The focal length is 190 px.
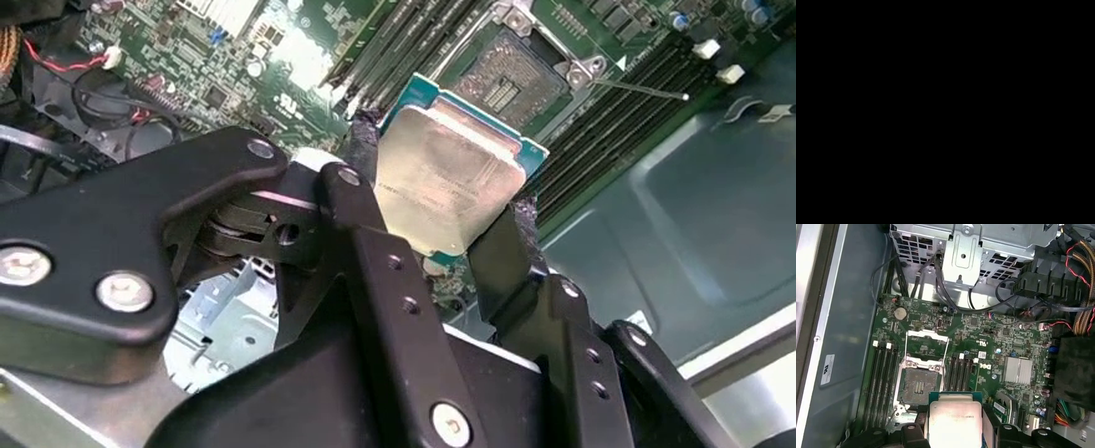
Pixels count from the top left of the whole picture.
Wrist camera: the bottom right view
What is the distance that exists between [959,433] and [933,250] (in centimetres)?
23.8

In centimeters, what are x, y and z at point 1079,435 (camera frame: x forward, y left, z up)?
(26.4, -19.3, -14.1)

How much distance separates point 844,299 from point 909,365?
0.145m

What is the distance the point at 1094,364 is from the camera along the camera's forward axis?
23.2 centimetres

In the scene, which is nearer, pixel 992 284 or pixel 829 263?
pixel 829 263

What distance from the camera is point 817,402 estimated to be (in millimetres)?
175

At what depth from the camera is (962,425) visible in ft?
0.482

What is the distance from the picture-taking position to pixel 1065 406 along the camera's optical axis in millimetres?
284

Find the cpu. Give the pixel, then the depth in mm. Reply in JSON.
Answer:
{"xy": [954, 422], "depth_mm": 147}

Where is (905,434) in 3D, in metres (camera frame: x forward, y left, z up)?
(0.097, 0.021, -0.051)

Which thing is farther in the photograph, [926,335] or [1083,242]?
[926,335]

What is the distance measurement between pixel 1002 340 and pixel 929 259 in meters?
0.181

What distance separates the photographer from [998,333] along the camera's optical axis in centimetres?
31.8

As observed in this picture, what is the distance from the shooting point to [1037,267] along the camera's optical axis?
9.80 inches

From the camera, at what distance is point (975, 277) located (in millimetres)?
236

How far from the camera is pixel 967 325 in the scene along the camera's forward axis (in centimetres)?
31.5

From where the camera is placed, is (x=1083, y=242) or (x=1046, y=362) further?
(x=1046, y=362)

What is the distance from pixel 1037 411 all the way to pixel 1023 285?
211 mm
